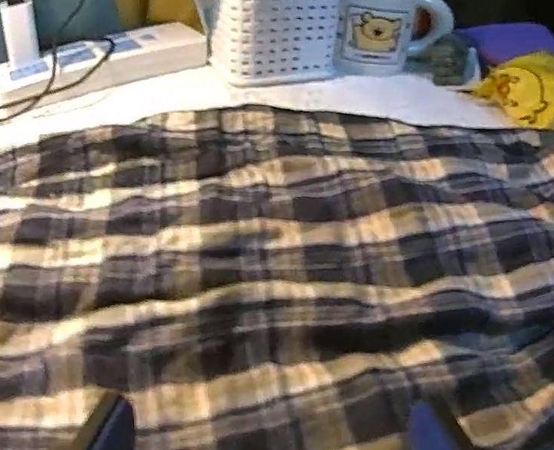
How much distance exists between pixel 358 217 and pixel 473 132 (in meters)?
0.120

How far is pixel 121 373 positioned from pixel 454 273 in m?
0.151

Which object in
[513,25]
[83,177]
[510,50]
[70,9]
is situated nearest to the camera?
[83,177]

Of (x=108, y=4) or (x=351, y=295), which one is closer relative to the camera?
(x=351, y=295)

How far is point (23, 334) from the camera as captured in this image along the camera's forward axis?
0.169 m

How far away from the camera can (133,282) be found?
18.8 cm

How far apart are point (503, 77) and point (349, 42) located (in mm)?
140

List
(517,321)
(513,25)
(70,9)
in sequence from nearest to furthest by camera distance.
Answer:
(517,321)
(70,9)
(513,25)

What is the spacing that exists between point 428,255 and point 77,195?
18.0 centimetres

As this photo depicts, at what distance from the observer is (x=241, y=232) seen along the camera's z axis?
0.214 m

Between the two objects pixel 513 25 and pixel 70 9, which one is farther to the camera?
pixel 513 25

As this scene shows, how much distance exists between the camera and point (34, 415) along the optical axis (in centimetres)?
14.1

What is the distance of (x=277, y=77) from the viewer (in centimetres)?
37.6

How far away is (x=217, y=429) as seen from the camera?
0.488 ft

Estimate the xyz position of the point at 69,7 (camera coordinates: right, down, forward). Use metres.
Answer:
(-0.180, -0.199, 0.352)

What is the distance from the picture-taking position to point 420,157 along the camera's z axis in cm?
26.0

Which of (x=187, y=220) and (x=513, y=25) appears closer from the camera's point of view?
(x=187, y=220)

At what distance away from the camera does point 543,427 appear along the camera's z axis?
0.148 metres

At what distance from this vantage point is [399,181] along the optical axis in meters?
0.236

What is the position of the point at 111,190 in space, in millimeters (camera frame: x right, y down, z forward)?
(-87, -20, 235)

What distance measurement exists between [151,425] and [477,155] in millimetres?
230

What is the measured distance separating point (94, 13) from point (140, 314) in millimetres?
322

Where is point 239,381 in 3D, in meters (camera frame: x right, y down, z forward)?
(-0.014, 0.057, 0.164)
